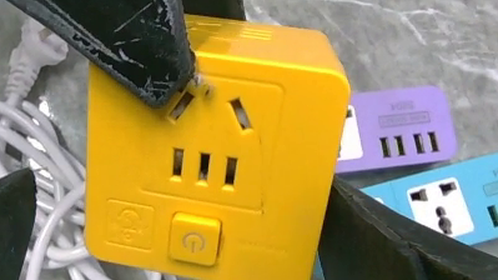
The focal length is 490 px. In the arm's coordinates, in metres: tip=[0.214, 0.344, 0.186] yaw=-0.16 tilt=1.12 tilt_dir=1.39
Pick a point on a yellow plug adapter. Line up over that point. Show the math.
Yellow plug adapter: pixel (210, 186)
Going straight down, the gripper lands at: (170, 183)
Offset right in the image: about 0.010 m
Offset up in the image: about -0.005 m
Image right, in the arm's axes = (cos(yaw), sin(yaw)) = (cos(-0.16), sin(-0.16)) = (0.987, -0.159)
Image up, in the arm's axes = (-sin(yaw), cos(yaw)) = (0.159, 0.987)
Move = offset right * image right + offset up * image up = 0.010 * (0.987, -0.159) + (-0.005) * (0.159, 0.987) = (0.009, -0.007) m
Goal = tip + move = (0.214, 0.344) + (0.009, -0.007) = (0.223, 0.337) m
Distance to move = sqrt(0.009^2 + (-0.007)^2) = 0.011 m
Lined up before moving (within 0.02 m)? 0.011 < 0.02, so yes
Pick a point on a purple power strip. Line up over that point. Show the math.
Purple power strip: pixel (396, 128)
Going straight down, the gripper lands at: (170, 183)
Offset right in the image: about 0.138 m
Offset up in the image: about 0.052 m
Image right, in the arm's axes = (cos(yaw), sin(yaw)) = (cos(-0.16), sin(-0.16)) = (0.987, -0.159)
Image up, in the arm's axes = (-sin(yaw), cos(yaw)) = (0.159, 0.987)
Move = offset right * image right + offset up * image up = 0.138 * (0.987, -0.159) + 0.052 * (0.159, 0.987) = (0.144, 0.029) m
Goal = tip + move = (0.214, 0.344) + (0.144, 0.029) = (0.358, 0.373) m
Distance to move = sqrt(0.144^2 + 0.029^2) = 0.147 m
Lined up before moving (within 0.02 m)? 0.147 >= 0.02, so no
